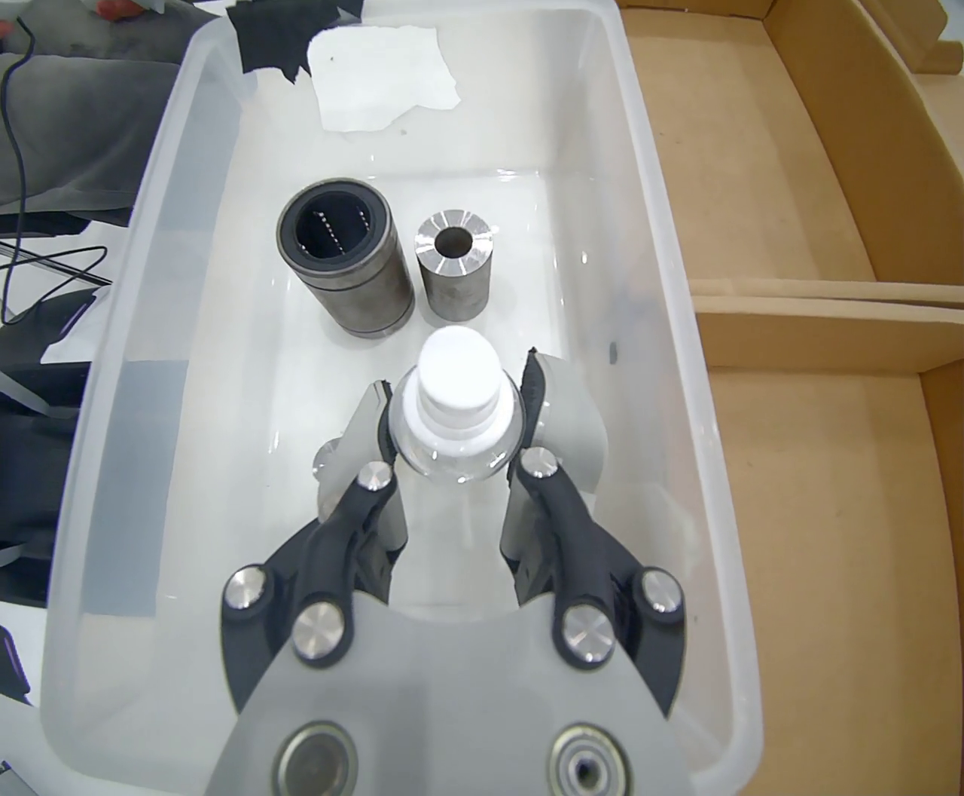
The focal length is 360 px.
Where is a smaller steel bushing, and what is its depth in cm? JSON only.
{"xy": [456, 264], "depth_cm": 17.0}
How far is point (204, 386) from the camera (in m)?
0.16
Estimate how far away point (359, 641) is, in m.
0.06
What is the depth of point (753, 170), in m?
0.24
